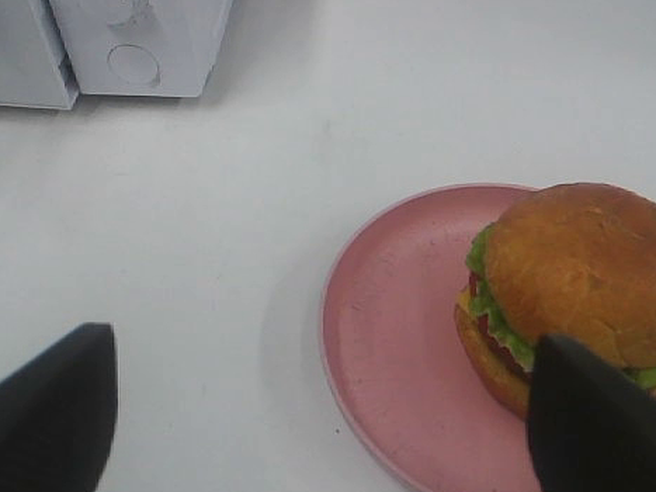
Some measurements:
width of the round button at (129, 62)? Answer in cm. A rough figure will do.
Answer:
3 centimeters
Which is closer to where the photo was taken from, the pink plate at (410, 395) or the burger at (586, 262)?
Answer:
the burger
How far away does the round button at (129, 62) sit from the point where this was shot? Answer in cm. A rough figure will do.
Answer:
51 centimeters
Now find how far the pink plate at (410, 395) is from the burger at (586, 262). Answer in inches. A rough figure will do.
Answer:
5 inches
